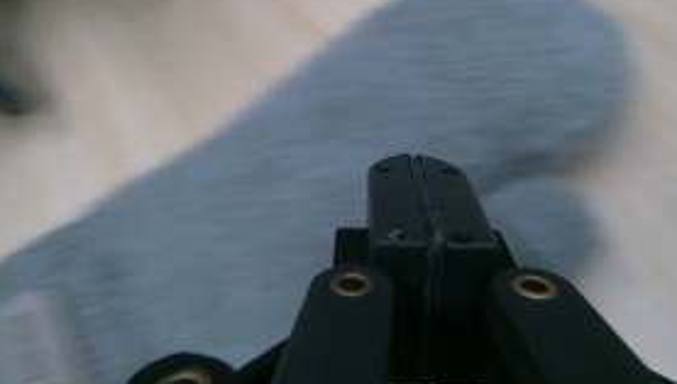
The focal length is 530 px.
* **camera proximity the spot at pixel column 64, row 86 vs the spot at pixel column 164, row 201:** the spot at pixel column 164, row 201
* **the spot at pixel column 340, row 135 camera depth:** 17.8 centimeters
* **the spot at pixel column 174, row 267 depth value:** 16.8 centimeters
* **the spot at pixel column 81, row 150 → the spot at pixel column 64, row 86 length:** 3.3 centimeters
* **the spot at pixel column 164, row 201 / the spot at pixel column 340, row 135 distance:** 6.2 centimeters
* **farther one between the spot at pixel column 81, row 150 and the spot at pixel column 218, row 319:** the spot at pixel column 81, row 150
